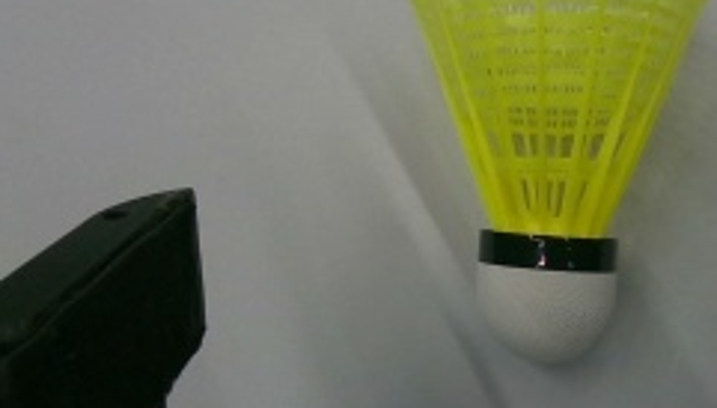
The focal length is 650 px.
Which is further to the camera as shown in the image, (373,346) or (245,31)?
(245,31)

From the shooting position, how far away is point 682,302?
0.413 feet

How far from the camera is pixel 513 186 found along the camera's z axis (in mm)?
115

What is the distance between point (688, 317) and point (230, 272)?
0.099 meters

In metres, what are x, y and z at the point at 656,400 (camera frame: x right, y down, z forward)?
(0.058, 0.039, 0.122)

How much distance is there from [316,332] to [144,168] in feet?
0.200

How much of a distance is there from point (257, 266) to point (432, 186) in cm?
4.3

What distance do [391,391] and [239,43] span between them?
0.095 m

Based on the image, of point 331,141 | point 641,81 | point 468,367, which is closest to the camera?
point 641,81

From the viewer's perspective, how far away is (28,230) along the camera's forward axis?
16.8 cm

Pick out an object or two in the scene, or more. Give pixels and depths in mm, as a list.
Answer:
- shuttlecock (560, 117): 109 mm

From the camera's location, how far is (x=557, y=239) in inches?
4.38

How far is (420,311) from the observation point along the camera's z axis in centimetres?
13.9

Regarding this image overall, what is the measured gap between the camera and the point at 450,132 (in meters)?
0.149

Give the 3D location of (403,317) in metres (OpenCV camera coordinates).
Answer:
(0.010, 0.024, 0.139)

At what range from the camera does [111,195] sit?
0.545 feet

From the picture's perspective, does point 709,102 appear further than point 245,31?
No

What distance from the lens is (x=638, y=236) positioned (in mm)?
132
